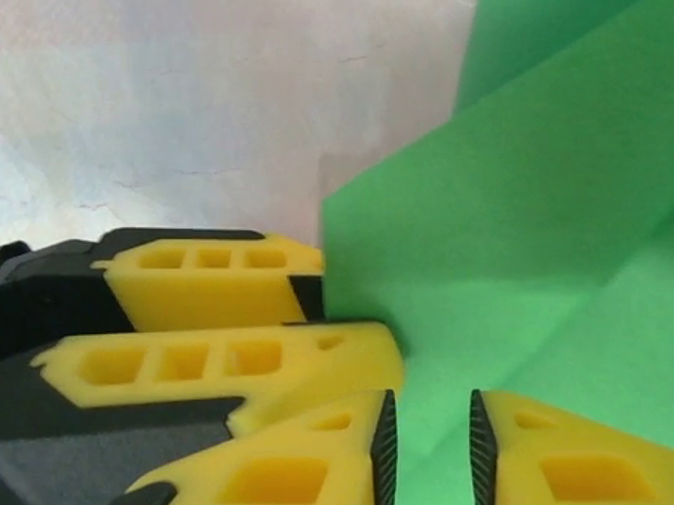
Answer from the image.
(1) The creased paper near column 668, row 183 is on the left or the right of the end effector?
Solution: Right.
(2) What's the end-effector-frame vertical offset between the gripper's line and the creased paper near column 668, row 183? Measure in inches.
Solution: 1.1 inches up.
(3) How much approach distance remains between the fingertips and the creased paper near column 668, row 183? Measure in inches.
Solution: 1.1 inches.
